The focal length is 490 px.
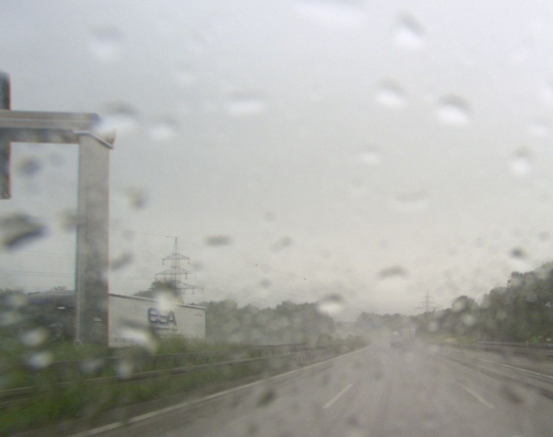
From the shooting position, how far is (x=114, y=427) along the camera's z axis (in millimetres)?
9441

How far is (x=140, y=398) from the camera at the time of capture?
1250 centimetres

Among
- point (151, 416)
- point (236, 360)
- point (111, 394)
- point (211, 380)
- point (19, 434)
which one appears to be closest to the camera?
point (19, 434)

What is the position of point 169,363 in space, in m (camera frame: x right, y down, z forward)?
(-3.18, 4.46, 15.65)

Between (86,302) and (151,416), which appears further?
(86,302)

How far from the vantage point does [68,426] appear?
999cm

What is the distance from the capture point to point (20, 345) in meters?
11.4

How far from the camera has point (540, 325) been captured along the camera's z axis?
45.2m

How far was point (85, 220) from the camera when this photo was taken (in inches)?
612

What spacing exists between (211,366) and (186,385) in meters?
2.12

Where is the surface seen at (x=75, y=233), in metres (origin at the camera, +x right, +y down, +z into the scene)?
(-5.26, 0.63, 15.50)

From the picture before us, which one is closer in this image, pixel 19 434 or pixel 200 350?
pixel 19 434

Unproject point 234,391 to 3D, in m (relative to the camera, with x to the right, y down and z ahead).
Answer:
(-1.30, 5.31, 15.33)

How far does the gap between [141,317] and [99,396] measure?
20.7 m

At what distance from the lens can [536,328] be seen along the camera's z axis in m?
44.7

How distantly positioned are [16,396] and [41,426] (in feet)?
2.21

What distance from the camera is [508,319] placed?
56548 millimetres

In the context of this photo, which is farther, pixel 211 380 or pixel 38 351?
pixel 211 380

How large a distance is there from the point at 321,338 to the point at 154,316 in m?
18.3

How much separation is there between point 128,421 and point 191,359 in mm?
4939

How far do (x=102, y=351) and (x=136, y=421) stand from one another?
3.49m

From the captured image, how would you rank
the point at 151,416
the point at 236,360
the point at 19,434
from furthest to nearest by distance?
1. the point at 236,360
2. the point at 151,416
3. the point at 19,434

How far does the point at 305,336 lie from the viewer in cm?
4678
